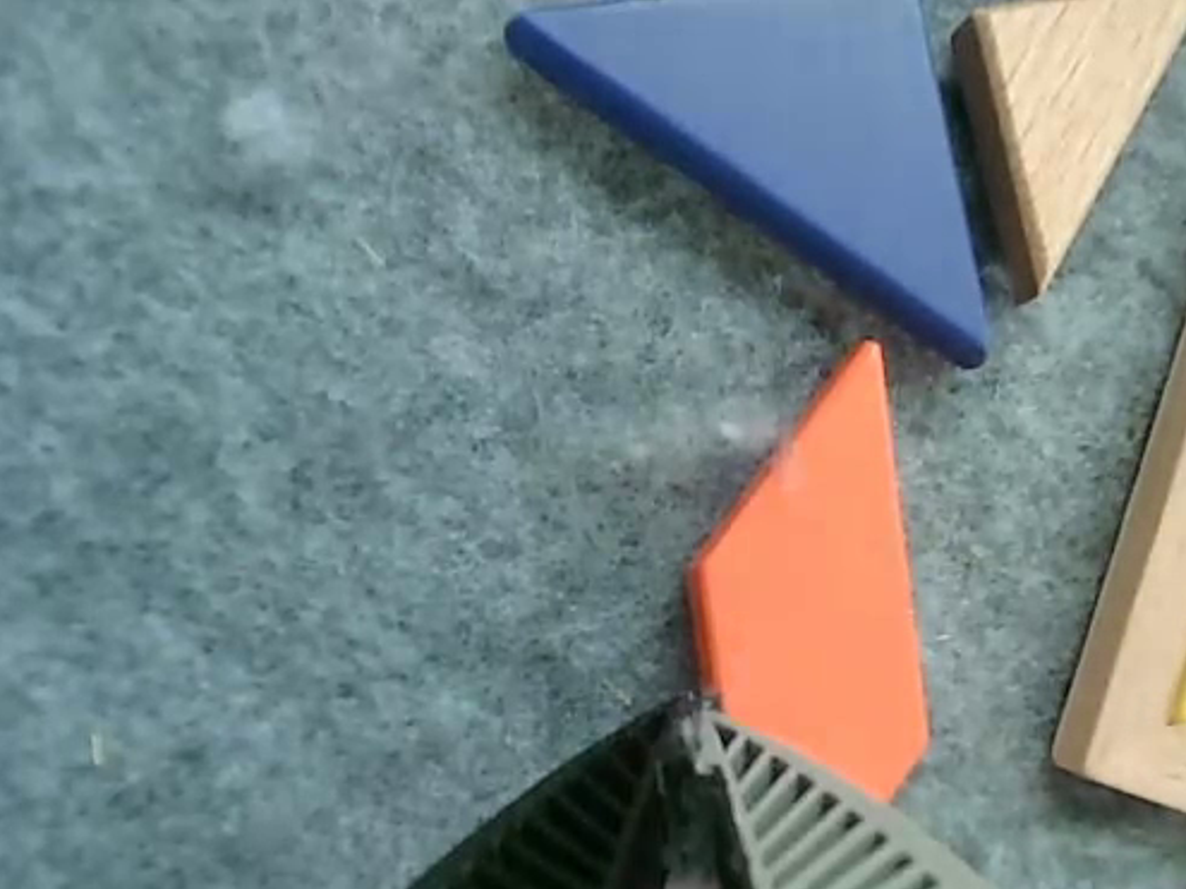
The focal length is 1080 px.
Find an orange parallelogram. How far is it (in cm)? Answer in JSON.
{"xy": [811, 585], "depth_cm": 12.1}
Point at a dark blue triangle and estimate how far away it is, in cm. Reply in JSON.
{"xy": [787, 121], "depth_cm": 11.9}
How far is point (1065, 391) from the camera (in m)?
0.14
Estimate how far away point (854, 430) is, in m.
0.12
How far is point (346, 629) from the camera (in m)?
0.12
